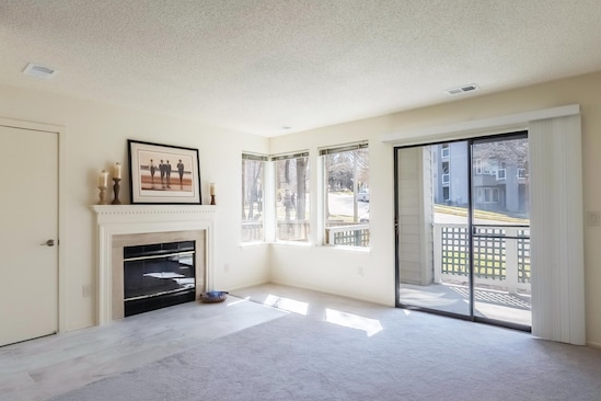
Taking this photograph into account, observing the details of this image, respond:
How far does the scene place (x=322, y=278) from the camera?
5.10 meters

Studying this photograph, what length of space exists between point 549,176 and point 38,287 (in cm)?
488

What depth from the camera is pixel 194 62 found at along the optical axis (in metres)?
2.83

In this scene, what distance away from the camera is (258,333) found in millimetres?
3454

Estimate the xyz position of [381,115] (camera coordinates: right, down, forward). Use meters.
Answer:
(1.02, -1.06, 4.43)

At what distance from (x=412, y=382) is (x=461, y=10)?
2.42 metres

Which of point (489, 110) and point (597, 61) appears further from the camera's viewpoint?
point (489, 110)

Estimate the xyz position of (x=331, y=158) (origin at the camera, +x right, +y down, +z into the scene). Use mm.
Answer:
(456, -616, 5204)

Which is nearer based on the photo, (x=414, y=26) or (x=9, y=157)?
(x=414, y=26)

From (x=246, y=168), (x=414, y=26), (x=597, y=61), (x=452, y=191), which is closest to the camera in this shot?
(x=414, y=26)

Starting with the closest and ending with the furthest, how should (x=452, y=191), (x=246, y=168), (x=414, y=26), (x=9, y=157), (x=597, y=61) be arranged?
(x=414, y=26)
(x=597, y=61)
(x=9, y=157)
(x=452, y=191)
(x=246, y=168)

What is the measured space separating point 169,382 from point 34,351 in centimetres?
152

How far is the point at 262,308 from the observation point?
14.1ft

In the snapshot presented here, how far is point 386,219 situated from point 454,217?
79cm

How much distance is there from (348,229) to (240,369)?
280 cm

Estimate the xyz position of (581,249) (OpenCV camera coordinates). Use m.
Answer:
(2.44, 0.42, 2.99)

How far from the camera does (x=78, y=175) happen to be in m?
3.80

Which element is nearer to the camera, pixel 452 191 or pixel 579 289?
pixel 579 289

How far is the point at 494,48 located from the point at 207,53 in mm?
2092

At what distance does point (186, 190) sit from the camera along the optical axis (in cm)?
468

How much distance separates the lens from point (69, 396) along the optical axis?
2380mm

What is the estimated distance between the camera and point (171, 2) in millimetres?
2016

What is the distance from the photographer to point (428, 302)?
426cm
